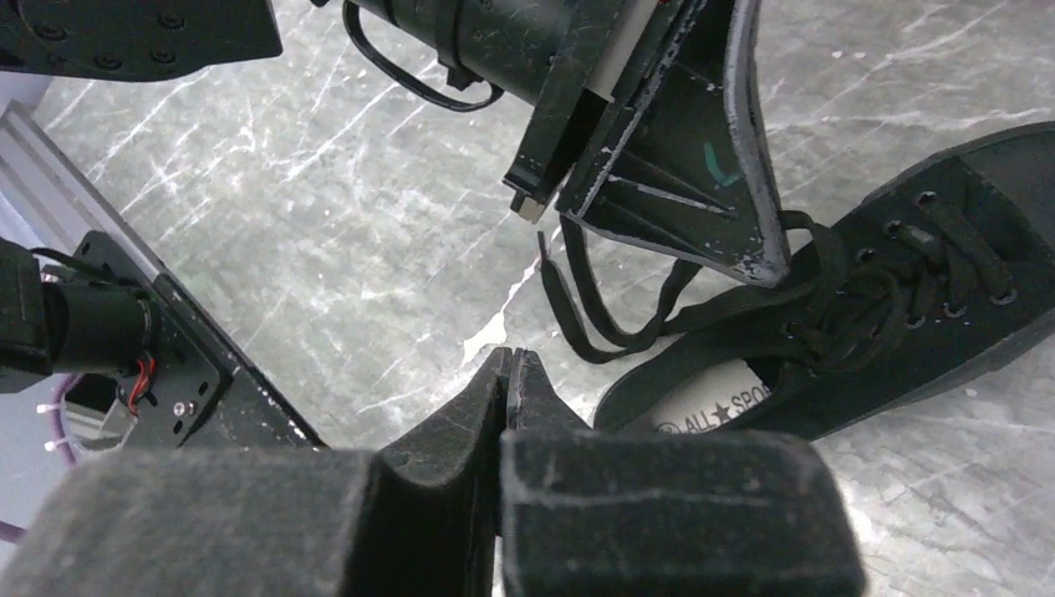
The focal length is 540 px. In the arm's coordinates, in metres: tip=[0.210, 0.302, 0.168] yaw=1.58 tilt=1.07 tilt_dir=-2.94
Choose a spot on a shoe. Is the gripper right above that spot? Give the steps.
Shoe: pixel (910, 305)
Where the gripper would land: (621, 375)
Gap right in the picture ≈ 0.127 m
Gap up in the picture ≈ 0.026 m
Picture right, in the arm's axes = (cos(yaw), sin(yaw)) = (cos(1.58), sin(1.58)) = (-0.009, 1.000)
Picture up, in the arm's axes = (-sin(yaw), cos(yaw)) = (-1.000, -0.009)
Move = gap right × picture right + gap up × picture up = 0.127 × (-0.009, 1.000) + 0.026 × (-1.000, -0.009) = (-0.027, 0.127) m
Goal = tip + move = (0.210, 0.302) + (-0.027, 0.127) = (0.183, 0.429) m
Length of the move = √((-0.027)² + 0.127²) = 0.130 m
Lined up (within 0.02 m)? 0.130 ≥ 0.02, so no
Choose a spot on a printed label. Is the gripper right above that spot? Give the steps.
Printed label: pixel (727, 391)
Where the gripper would land: (621, 375)
Gap right in the picture ≈ 0.055 m
Gap up in the picture ≈ -0.009 m
Picture right, in the arm's axes = (cos(yaw), sin(yaw)) = (cos(1.58), sin(1.58)) = (-0.009, 1.000)
Picture up, in the arm's axes = (-sin(yaw), cos(yaw)) = (-1.000, -0.009)
Move = gap right × picture right + gap up × picture up = 0.055 × (-0.009, 1.000) + (-0.009) × (-1.000, -0.009) = (0.009, 0.055) m
Goal = tip + move = (0.210, 0.302) + (0.009, 0.055) = (0.219, 0.357) m
Length of the move = √(0.009² + 0.055²) = 0.056 m
Lined up (within 0.02 m)? 0.056 ≥ 0.02, so no
